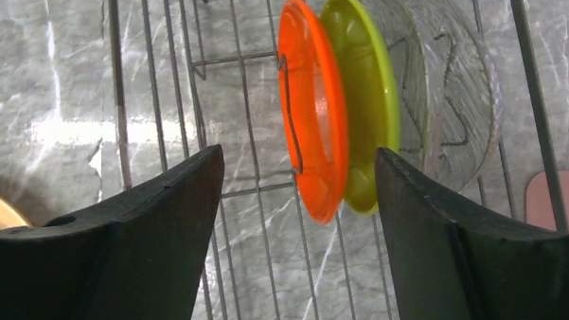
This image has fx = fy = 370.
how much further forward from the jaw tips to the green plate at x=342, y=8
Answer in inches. ~4.9 inches
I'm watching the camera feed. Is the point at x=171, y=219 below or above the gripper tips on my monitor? below
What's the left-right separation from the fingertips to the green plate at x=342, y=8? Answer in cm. 2.5 centimeters right
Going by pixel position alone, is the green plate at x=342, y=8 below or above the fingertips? above
